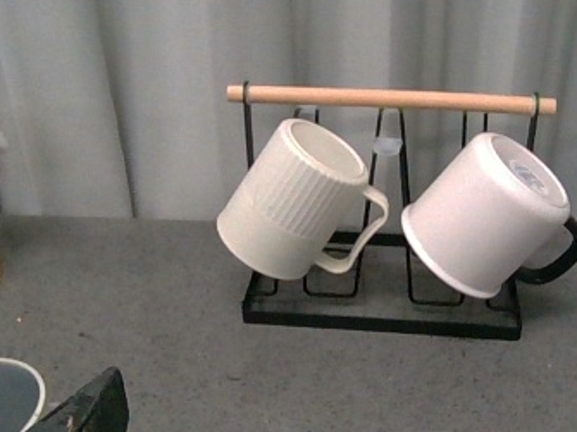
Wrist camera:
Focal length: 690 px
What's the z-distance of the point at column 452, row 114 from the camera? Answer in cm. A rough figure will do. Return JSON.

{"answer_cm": 56}

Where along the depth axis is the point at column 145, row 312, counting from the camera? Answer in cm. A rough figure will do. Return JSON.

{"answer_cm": 58}

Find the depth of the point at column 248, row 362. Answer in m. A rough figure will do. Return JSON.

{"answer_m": 0.52}

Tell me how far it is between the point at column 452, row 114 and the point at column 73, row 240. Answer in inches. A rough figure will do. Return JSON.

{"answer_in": 15}

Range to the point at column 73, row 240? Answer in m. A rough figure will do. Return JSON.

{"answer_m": 0.69}

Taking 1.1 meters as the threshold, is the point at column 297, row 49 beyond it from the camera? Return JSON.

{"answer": false}

